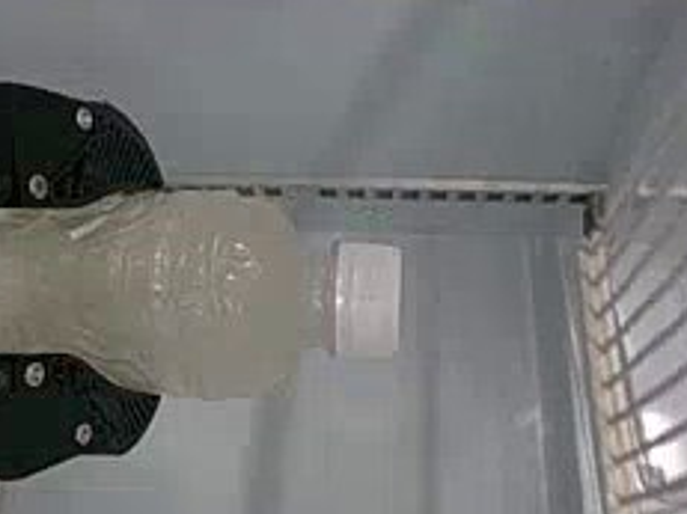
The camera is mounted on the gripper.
[request] wondering how long the white cap at (367, 262) is
[reply] That's around 0.028 m.
[request] Does the width of the white cap at (367, 262) exceed 0.038 m? True or false?
[reply] false
